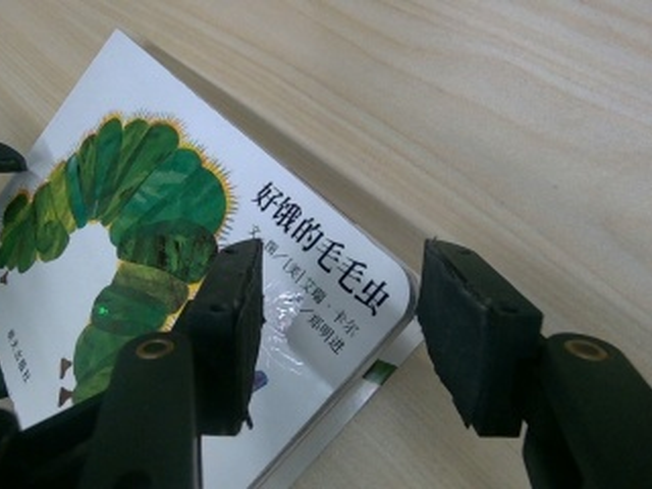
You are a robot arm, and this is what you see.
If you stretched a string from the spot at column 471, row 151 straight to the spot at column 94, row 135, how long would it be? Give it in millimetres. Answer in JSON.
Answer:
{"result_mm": 152}
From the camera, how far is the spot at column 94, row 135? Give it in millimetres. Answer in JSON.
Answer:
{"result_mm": 183}
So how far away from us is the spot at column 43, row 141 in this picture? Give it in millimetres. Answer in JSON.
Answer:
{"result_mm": 195}
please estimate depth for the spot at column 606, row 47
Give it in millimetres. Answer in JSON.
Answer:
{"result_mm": 148}
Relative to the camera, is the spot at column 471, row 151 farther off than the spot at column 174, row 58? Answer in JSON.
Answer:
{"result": false}
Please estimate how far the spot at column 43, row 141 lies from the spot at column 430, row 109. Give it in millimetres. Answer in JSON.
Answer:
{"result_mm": 170}
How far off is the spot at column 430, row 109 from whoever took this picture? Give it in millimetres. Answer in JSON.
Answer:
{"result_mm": 161}
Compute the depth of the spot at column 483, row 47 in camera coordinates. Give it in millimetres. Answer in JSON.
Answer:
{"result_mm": 159}
